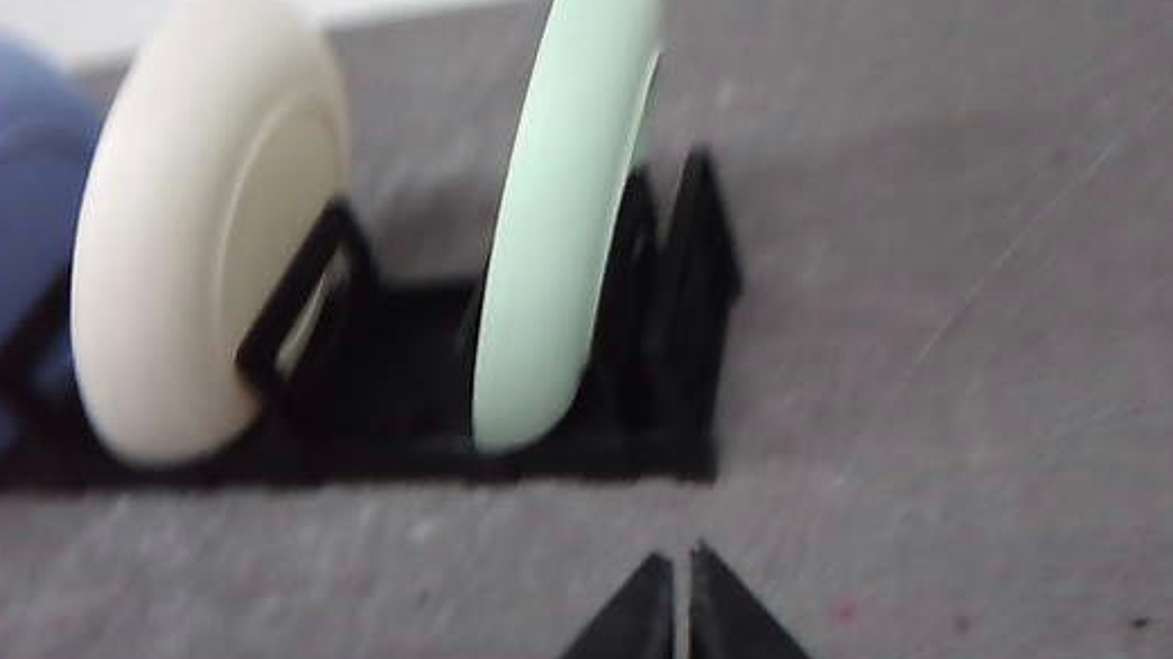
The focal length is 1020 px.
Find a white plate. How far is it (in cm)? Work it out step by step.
Position in the image: (219, 163)
Edges: (110, 448), (283, 7)
Apparent size = √((283 - 110)² + (448 - 7)²) = 474 px
Actual size ≈ 17.3 cm
Distance from the camera = focal length × actual size / apparent size = 1020 × 17.3 / 474 = 37.2 cm
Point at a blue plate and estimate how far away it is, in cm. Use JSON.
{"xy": [19, 129], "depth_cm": 41.2}
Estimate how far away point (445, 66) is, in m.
0.70
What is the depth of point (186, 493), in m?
0.46
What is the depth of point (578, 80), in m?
0.29
